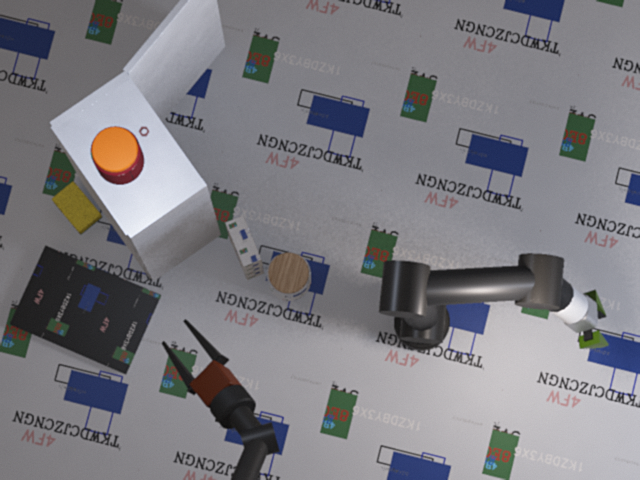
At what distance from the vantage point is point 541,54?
4708mm

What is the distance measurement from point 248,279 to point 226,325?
10.0 cm

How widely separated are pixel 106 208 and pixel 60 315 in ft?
1.63

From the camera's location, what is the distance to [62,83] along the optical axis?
15.428ft

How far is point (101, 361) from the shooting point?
15.089 ft

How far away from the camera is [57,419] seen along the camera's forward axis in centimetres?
459.7

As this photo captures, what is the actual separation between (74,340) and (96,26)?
2.086 feet

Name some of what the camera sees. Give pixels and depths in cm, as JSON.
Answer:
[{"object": "book", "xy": [85, 309], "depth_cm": 461.5}, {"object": "sponge", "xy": [77, 207], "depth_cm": 462.5}]

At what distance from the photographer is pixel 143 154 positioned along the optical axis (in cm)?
410.8

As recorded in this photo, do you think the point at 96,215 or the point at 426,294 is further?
the point at 96,215

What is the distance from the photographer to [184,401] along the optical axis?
4.60 metres

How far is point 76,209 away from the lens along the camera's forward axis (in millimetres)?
4624

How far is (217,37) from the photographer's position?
4.59 m

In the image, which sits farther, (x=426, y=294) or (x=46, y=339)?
(x=46, y=339)

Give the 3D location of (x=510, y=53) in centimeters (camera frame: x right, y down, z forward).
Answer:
(38.1, -37.3, 470.9)

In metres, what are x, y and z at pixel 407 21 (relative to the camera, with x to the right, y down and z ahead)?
(0.175, -0.438, 4.720)

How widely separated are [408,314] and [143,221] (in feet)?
1.62
